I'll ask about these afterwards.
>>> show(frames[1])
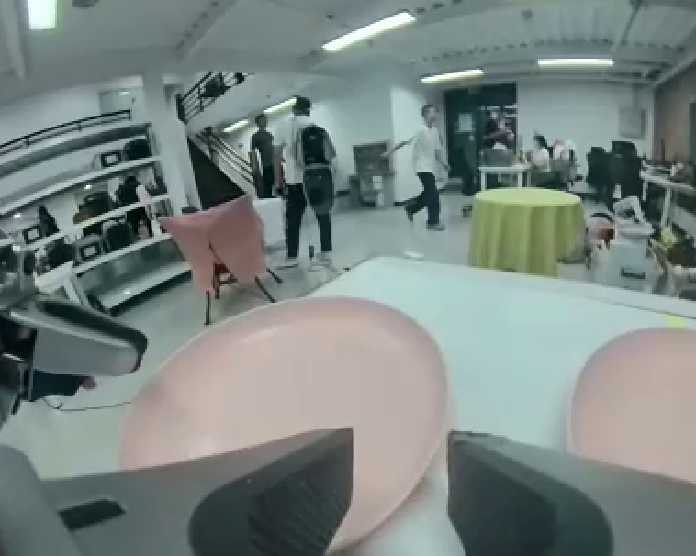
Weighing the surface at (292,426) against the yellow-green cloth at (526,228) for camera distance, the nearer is the surface at (292,426).
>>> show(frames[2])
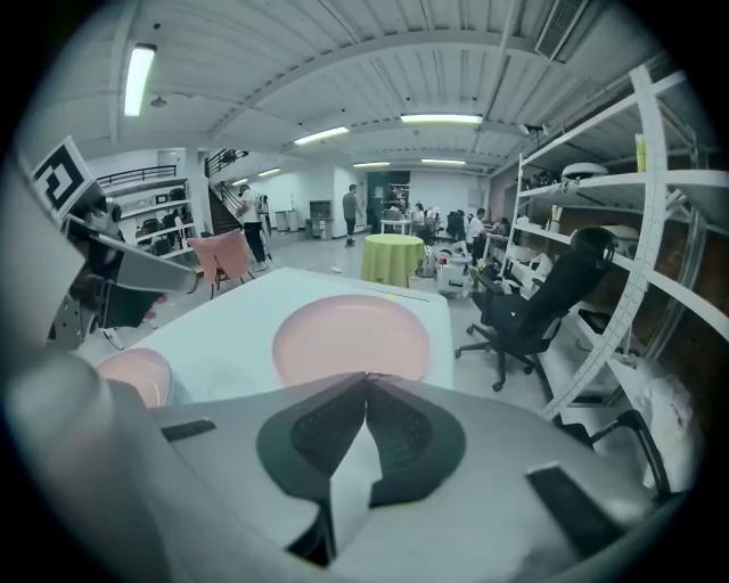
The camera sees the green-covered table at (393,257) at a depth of 60.3 inches.
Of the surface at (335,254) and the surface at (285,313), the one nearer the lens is the surface at (285,313).
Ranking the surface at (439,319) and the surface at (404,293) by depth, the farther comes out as the surface at (404,293).
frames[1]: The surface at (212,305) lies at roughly 96.8 inches from the camera.
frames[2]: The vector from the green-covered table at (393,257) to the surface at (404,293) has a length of 43.6 inches.
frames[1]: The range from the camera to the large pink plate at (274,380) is 10.2 inches.
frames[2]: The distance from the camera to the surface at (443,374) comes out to 9.1 inches.
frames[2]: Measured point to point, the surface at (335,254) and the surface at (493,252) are 169.5 inches apart.
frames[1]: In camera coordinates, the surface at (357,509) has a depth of 5.2 inches.
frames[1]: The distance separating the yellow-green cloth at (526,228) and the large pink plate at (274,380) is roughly 52.5 inches.
